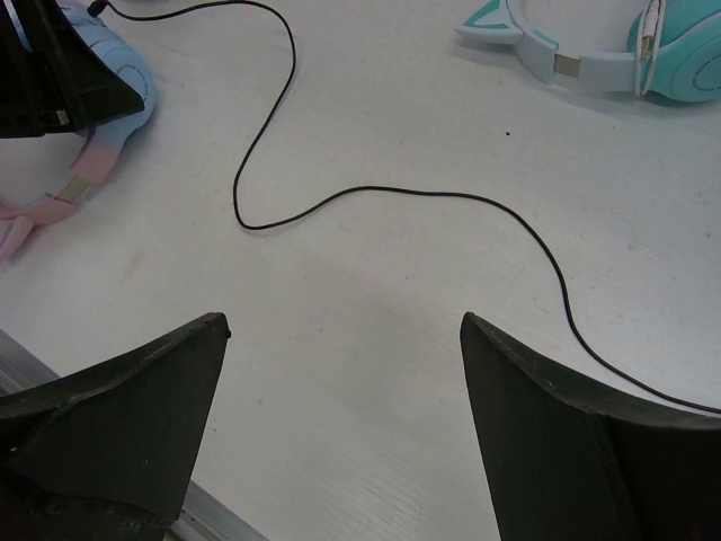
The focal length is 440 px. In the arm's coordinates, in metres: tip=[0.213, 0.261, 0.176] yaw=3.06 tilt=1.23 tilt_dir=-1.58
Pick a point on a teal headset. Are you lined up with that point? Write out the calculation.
Teal headset: at (682, 70)
Where the gripper would land, going straight down: (399, 377)
Offset right in the picture: about 0.188 m
Offset up in the picture: about 0.180 m
Picture right, in the arm's axes = (cos(yaw), sin(yaw)) = (cos(3.06), sin(3.06)) = (-0.997, 0.082)
Picture up, in the arm's axes = (-sin(yaw), cos(yaw)) = (-0.082, -0.997)
Move = offset right * picture right + offset up * picture up = 0.188 * (-0.997, 0.082) + 0.180 * (-0.082, -0.997) = (-0.202, -0.164) m
Target = tip + move = (0.213, 0.261) + (-0.202, -0.164) = (0.011, 0.097) m
Distance to move = sqrt((-0.202)^2 + (-0.164)^2) = 0.260 m
Lined up (within 0.02 m)? 0.260 >= 0.02, so no
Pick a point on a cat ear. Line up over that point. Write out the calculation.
Cat ear: at (489, 25)
Where the gripper would land, going straight down: (399, 377)
Offset right in the picture: about 0.079 m
Offset up in the picture: about 0.254 m
Picture right, in the arm's axes = (cos(yaw), sin(yaw)) = (cos(3.06), sin(3.06)) = (-0.997, 0.082)
Picture up, in the arm's axes = (-sin(yaw), cos(yaw)) = (-0.082, -0.997)
Move = offset right * picture right + offset up * picture up = 0.079 * (-0.997, 0.082) + 0.254 * (-0.082, -0.997) = (-0.100, -0.247) m
Target = tip + move = (0.213, 0.261) + (-0.100, -0.247) = (0.113, 0.014) m
Distance to move = sqrt((-0.100)^2 + (-0.247)^2) = 0.266 m
Lined up before moving (within 0.02 m)? 0.266 >= 0.02, so no
